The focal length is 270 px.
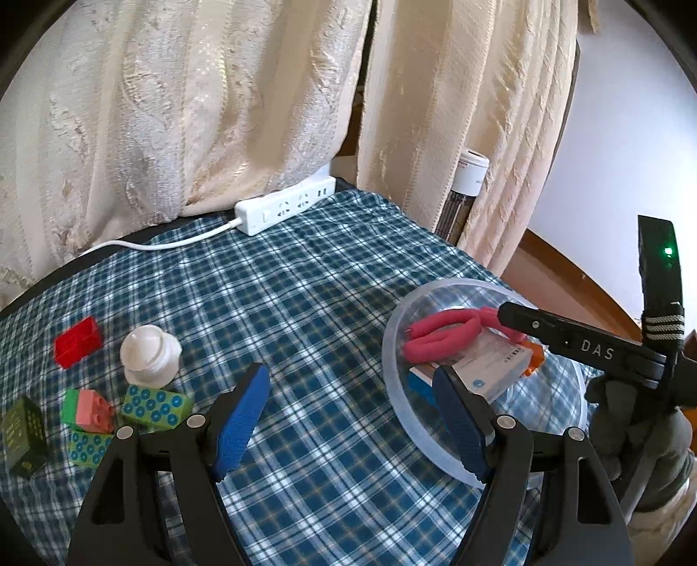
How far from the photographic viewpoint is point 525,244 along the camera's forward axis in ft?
6.913

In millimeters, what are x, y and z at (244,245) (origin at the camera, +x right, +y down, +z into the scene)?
(-139, -66, 332)

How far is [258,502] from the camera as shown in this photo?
0.134m

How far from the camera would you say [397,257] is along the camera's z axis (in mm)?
353

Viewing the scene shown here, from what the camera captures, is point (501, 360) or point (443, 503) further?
point (501, 360)

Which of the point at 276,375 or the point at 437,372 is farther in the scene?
the point at 276,375

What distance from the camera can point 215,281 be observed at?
0.912ft

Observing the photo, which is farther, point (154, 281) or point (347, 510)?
point (154, 281)

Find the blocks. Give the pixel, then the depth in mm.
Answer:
(153,406), 152 mm

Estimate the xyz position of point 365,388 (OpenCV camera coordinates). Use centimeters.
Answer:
(1.3, 7.7, 21.1)

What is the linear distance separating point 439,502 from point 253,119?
1.684 ft

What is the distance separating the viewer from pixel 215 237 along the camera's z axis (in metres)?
0.337

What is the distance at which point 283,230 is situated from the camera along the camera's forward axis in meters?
0.369

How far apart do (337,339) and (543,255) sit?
8.481ft

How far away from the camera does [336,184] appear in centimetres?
50.9

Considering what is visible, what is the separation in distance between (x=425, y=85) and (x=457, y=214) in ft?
1.093

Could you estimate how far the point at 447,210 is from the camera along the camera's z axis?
1.958ft

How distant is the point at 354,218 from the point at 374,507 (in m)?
0.384
